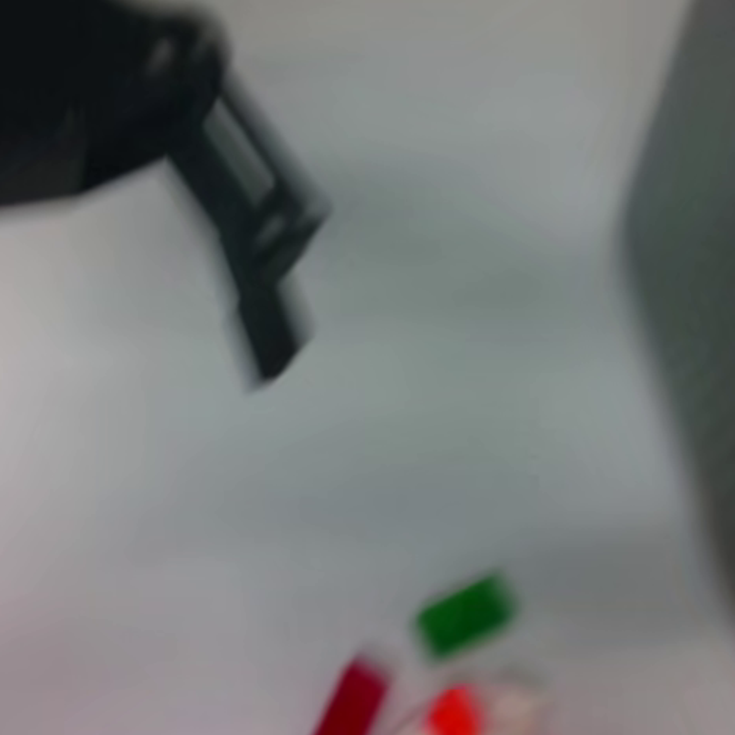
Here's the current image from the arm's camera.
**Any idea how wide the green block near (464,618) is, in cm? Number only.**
1.8

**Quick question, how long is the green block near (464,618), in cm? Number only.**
3.6

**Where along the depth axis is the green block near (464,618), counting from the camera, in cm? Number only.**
33.7

